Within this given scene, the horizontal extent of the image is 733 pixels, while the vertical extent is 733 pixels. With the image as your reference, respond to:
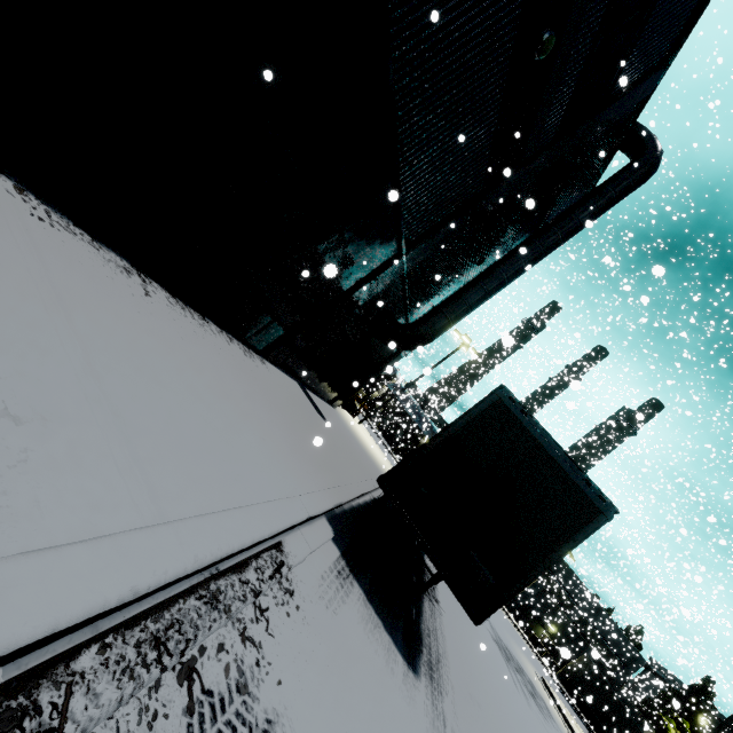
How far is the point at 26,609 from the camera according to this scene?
58.6 inches

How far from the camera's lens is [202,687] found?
231cm

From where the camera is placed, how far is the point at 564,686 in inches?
1578

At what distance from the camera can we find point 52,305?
3.05 m

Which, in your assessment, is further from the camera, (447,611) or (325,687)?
(447,611)

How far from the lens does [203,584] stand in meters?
2.77

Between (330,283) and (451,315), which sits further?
(451,315)

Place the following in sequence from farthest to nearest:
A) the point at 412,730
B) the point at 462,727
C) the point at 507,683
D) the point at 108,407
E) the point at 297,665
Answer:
1. the point at 507,683
2. the point at 462,727
3. the point at 412,730
4. the point at 297,665
5. the point at 108,407

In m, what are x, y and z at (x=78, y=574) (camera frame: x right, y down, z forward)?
(-1.38, 1.00, 1.76)

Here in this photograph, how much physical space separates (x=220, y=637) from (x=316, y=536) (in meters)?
2.83

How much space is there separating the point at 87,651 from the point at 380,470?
17616 mm

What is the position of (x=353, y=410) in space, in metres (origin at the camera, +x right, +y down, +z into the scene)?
(-0.93, 3.10, 25.75)

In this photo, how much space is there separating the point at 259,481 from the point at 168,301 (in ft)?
11.3

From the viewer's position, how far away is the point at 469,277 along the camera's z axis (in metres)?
16.0

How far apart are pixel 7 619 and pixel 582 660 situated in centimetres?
4971

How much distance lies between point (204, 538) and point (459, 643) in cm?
1010

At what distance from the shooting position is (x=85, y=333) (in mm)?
3213

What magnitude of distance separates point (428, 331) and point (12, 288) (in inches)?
436

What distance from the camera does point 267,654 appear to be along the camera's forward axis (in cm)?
302

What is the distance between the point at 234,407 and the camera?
5.38m

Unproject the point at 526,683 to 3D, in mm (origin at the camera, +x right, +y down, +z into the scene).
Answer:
(7268, 14406, 16672)

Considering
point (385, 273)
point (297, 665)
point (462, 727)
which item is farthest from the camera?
point (385, 273)
